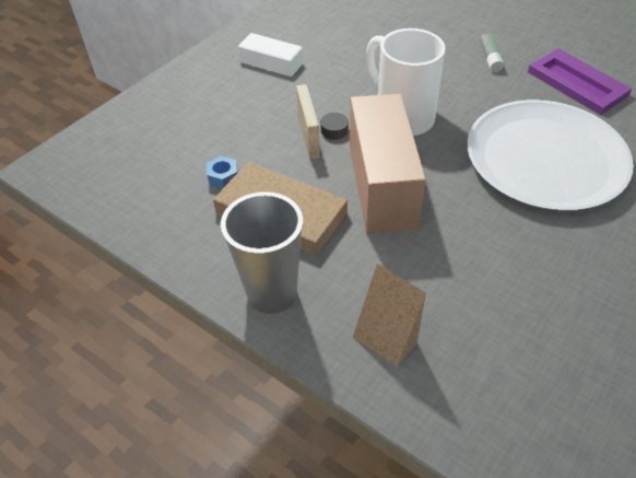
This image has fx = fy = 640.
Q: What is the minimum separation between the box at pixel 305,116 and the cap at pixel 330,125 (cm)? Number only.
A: 1.0
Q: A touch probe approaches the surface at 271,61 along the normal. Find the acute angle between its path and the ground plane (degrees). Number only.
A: 1
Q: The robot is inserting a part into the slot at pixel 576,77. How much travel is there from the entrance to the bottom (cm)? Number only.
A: 0.8
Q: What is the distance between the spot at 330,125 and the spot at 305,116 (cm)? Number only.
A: 5.0
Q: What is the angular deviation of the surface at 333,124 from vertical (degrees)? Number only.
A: 89
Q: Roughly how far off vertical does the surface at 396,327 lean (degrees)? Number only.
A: 23
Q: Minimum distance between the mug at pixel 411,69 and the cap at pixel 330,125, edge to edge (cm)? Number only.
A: 3.9
